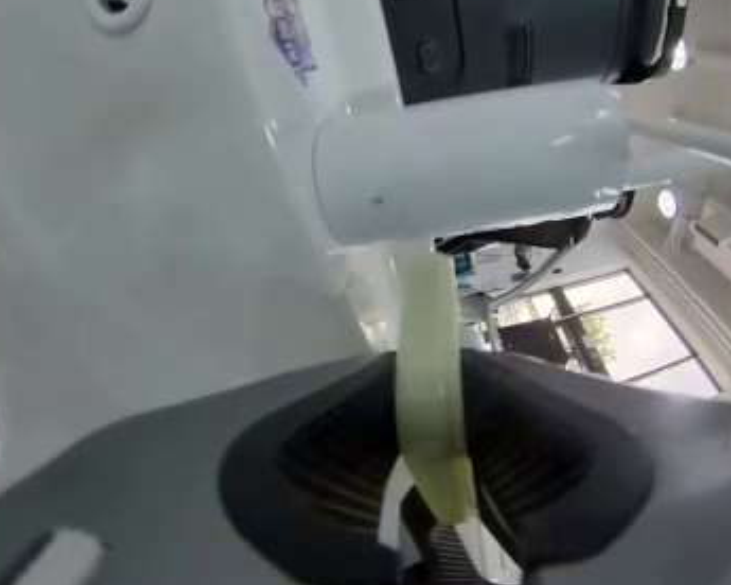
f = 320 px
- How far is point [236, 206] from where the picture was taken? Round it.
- Roughly 8 centimetres.
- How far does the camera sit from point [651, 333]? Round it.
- 453 centimetres.
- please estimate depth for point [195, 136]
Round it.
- That's 7 centimetres.
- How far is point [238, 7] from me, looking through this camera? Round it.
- 7 centimetres.
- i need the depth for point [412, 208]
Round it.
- 11 centimetres from the camera.
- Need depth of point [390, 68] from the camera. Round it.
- It's about 15 centimetres away.
